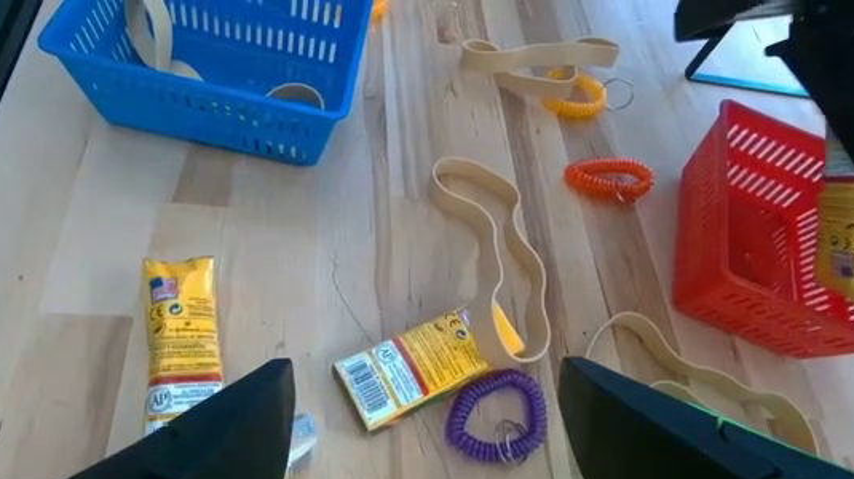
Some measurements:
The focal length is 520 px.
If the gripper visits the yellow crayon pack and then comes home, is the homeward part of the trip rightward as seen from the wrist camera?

Yes.

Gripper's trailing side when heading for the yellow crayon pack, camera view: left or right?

Right.

